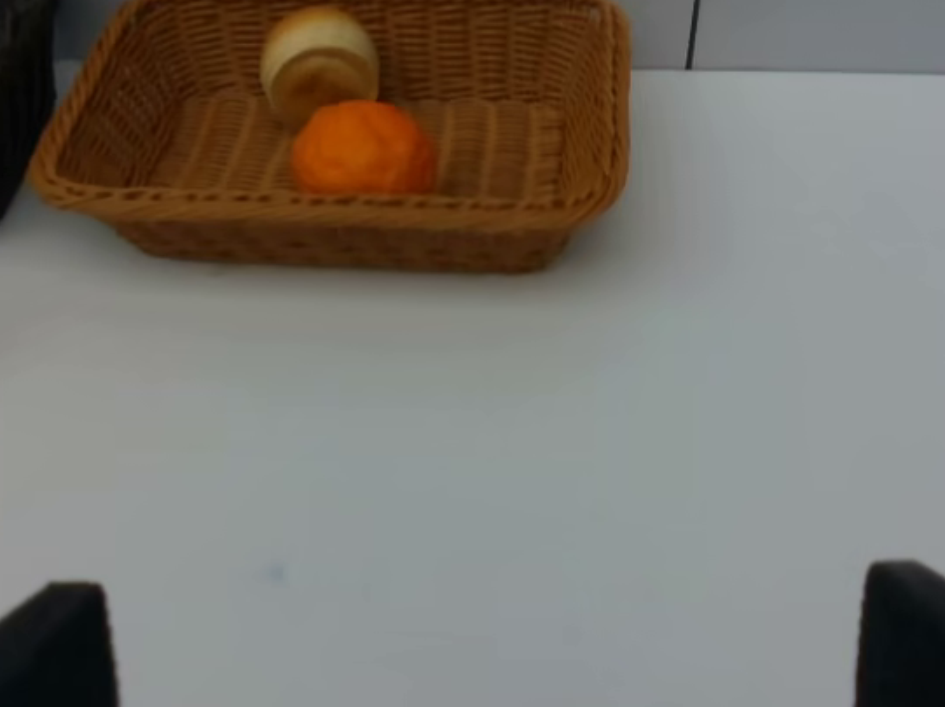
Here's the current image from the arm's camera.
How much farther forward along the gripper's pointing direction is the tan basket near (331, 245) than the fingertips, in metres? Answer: 0.421 metres
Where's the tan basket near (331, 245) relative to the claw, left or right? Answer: Left
